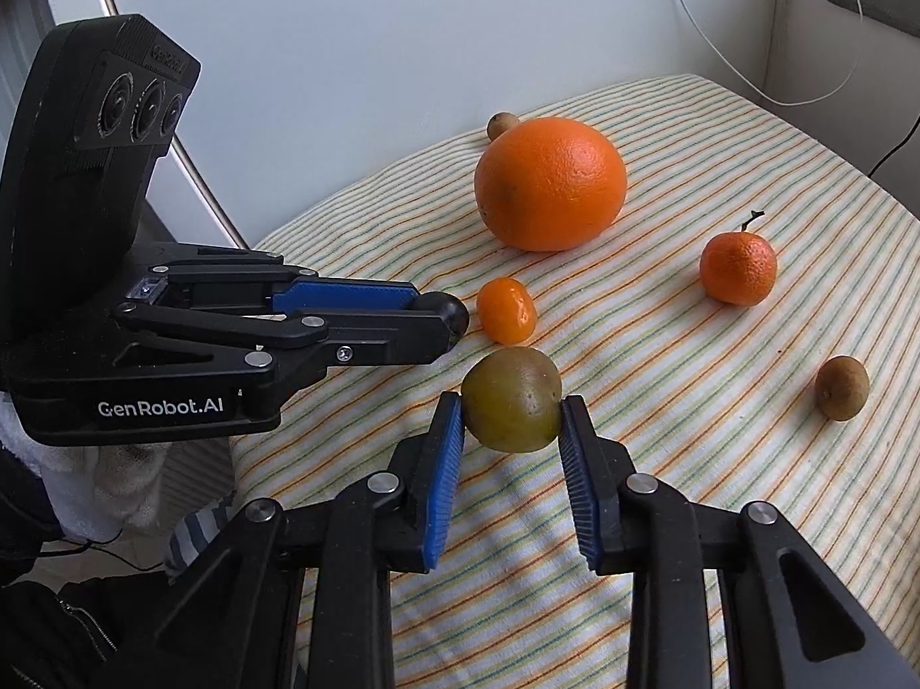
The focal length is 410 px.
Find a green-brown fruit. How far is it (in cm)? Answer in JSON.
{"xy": [512, 391], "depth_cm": 10.5}
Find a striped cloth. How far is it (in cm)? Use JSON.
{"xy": [509, 642], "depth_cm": 9.6}
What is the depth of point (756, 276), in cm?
14.5
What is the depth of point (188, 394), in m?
0.065
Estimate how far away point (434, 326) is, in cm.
13.3
